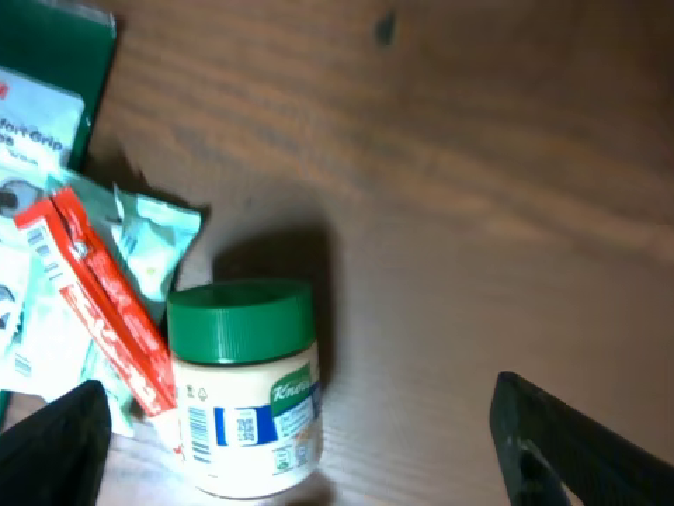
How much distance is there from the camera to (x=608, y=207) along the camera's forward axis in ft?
0.77

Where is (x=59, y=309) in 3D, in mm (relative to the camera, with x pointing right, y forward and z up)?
(-136, 210, -28)

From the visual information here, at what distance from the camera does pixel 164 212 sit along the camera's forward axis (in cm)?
22.7

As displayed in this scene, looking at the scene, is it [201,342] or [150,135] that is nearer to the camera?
[201,342]

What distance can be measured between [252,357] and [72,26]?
0.19 m

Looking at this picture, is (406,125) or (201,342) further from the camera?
(406,125)

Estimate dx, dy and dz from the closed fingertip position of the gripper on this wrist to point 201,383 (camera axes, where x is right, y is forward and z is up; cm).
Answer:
(-4.5, 8.4, -1.8)

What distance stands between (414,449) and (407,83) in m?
0.19

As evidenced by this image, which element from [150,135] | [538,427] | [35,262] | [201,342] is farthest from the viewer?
[150,135]

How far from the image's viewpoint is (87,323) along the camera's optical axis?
0.21m

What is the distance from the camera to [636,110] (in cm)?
23.0

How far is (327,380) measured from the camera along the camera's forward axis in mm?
248

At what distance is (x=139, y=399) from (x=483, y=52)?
0.24m

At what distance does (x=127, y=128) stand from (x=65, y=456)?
19.8cm

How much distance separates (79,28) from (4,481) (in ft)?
0.76

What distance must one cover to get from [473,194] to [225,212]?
0.418ft

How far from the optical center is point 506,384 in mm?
92

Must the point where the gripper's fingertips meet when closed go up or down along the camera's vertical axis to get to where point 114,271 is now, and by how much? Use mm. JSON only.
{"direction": "up", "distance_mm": 25}

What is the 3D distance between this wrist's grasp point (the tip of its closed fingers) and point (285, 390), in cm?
9.7

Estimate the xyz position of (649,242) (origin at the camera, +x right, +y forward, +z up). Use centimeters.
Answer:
(15.2, 23.8, 0.5)

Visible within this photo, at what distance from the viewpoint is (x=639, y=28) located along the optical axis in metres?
0.23

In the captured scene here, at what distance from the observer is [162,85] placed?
229mm

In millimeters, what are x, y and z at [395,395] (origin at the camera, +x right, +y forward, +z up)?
(31, 248, -76)

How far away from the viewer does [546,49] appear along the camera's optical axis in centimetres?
22.7

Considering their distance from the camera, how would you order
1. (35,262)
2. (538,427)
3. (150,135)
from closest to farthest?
(538,427) < (35,262) < (150,135)

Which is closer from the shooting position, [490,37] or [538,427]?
[538,427]

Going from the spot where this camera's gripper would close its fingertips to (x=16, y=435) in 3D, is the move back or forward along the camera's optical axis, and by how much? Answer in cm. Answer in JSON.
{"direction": "back", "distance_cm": 2.9}
